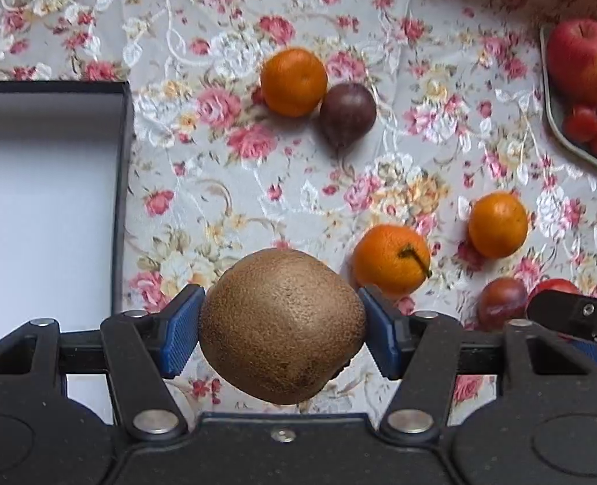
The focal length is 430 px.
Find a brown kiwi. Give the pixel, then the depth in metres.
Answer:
[280,326], 0.117 metres

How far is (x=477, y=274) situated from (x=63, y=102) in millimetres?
268

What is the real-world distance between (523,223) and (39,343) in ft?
0.85

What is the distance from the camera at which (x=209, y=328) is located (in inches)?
4.98

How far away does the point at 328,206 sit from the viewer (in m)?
0.25

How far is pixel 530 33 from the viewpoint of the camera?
0.33 m

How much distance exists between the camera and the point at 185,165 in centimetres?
23.3

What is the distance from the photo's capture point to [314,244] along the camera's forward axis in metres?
0.24

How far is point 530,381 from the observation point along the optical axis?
0.07 m

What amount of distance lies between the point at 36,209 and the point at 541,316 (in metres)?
0.25

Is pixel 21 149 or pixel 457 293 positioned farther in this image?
pixel 457 293

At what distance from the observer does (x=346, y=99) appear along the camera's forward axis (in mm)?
236

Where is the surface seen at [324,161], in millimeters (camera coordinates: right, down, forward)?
(16, -48, 254)

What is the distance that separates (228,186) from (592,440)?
8.43 inches

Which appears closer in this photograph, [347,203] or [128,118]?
[128,118]

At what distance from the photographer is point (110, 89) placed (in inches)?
7.52

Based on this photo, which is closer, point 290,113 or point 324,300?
point 324,300

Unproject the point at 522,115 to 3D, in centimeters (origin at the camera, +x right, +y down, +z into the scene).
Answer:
(18.1, -9.7, 30.4)
